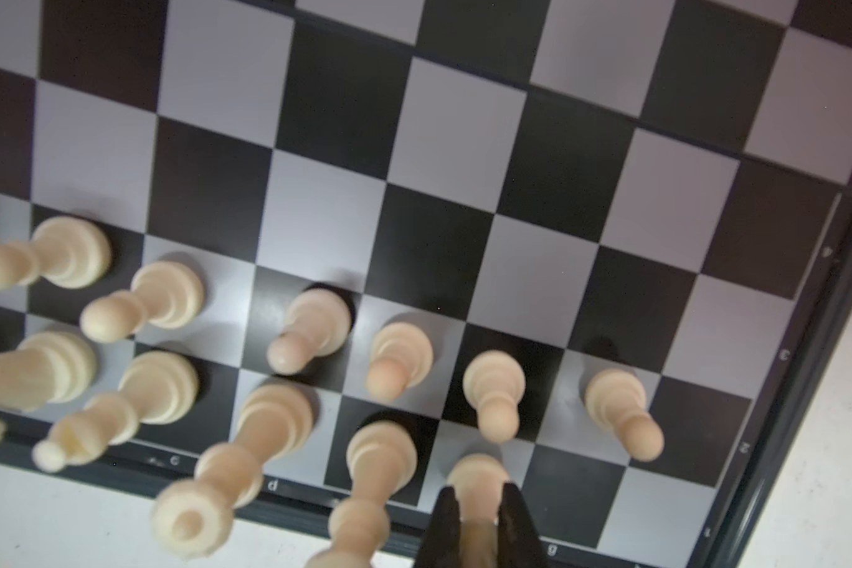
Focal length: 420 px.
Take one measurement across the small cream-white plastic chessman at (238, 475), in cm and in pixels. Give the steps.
Real size ≈ 1.3 cm
Edges: (209, 448), (258, 493)
Size in pixels = √((258 − 209)² + (493 − 448)²) = 67 px
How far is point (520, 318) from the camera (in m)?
0.109
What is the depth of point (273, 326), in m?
0.109
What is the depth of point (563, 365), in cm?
11.2
